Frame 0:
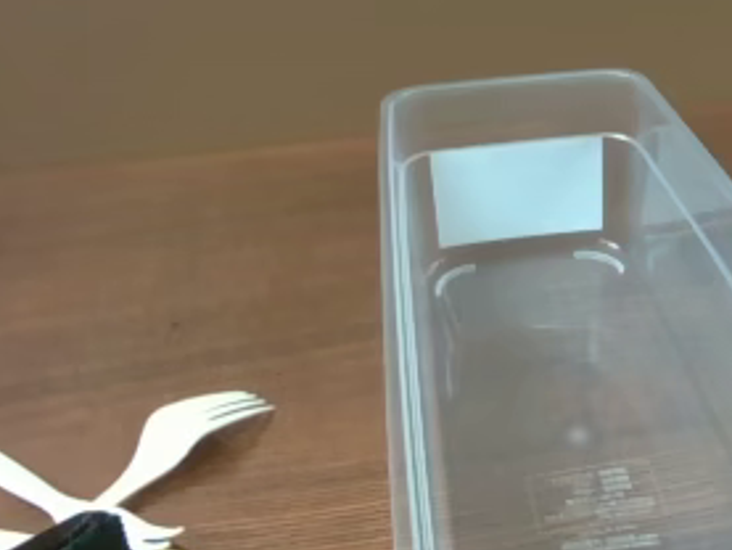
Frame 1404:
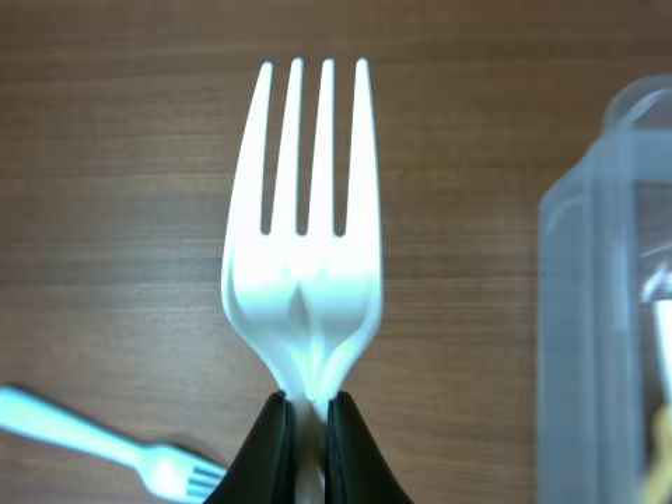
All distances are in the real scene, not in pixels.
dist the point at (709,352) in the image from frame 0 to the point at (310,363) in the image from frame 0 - 18.1 centimeters
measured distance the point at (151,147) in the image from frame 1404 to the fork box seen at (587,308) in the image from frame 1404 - 26.5 centimeters
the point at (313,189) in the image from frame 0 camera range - 56.2 centimeters
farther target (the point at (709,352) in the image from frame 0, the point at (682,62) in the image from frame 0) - the point at (682,62) in the image from frame 0
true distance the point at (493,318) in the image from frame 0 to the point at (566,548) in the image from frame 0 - 14.1 centimeters
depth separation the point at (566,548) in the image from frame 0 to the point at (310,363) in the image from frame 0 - 11.4 centimeters
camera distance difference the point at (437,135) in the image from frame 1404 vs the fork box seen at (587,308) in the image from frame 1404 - 9.0 centimeters
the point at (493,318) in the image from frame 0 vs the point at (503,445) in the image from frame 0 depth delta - 7.1 centimeters
